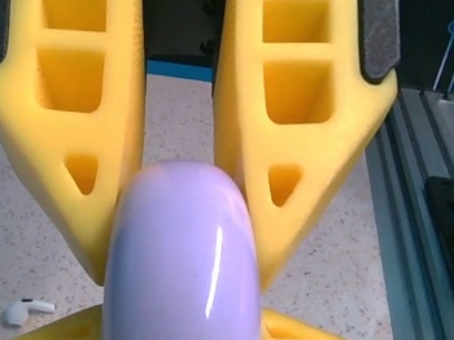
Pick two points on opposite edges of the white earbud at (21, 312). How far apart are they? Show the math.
Real span ≈ 3.0 cm
Opposite edges: (3, 320), (46, 302)
Apparent span = √((46 - 3)² + (320 - 302)²) = 47 px
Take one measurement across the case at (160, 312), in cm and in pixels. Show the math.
Real span ≈ 1.9 cm
Opposite edges: (103, 312), (260, 312)
Apparent span = 260 - 103 = 157 px
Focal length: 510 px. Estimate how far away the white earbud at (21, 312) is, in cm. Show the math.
Depth = focal length · real span / apparent span = 510 · 3.0 / 47 = 32.6 cm
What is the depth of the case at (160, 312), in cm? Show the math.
Depth = focal length · real span / apparent span = 510 · 1.9 / 157 = 6.2 cm
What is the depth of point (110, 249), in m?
0.066
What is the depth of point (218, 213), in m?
0.064
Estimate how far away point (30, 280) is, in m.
0.372
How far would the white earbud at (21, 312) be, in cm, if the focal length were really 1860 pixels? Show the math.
Depth = focal length · real span / apparent span = 1860 · 3.0 / 47 = 118.7 cm
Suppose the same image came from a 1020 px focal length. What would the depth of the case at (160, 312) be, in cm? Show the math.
Depth = focal length · real span / apparent span = 1020 · 1.9 / 157 = 12.3 cm
